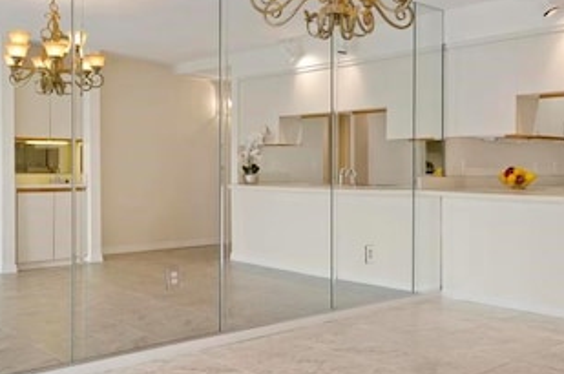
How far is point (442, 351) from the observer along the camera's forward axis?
13.9 feet

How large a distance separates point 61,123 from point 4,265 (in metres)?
0.84

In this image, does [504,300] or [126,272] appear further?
[504,300]

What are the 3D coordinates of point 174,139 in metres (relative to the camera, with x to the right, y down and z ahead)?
(-0.69, -0.31, 4.42)

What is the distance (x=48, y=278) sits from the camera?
3.89m

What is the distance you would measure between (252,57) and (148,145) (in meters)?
1.01

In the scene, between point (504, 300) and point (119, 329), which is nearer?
point (119, 329)

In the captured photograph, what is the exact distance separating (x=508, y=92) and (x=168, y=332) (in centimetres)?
357

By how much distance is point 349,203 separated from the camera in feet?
18.4

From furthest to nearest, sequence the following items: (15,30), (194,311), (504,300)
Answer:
(504,300) > (194,311) > (15,30)

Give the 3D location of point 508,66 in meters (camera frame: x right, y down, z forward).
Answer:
(2.03, -1.08, 5.79)

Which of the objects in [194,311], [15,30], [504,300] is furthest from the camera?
[504,300]

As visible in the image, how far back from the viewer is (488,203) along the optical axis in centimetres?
567

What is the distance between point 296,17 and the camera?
4.90 meters

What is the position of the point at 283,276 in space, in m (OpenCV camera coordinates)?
(0.02, 0.69, 5.17)

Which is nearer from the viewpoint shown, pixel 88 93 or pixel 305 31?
pixel 88 93

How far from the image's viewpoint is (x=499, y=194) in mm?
5606

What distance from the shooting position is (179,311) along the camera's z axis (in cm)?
444

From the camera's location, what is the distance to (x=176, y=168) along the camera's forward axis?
4.40m

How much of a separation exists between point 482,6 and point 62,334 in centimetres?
434

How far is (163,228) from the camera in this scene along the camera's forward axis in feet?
14.3

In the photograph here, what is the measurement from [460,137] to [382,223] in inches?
51.3

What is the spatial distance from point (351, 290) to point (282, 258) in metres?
0.75
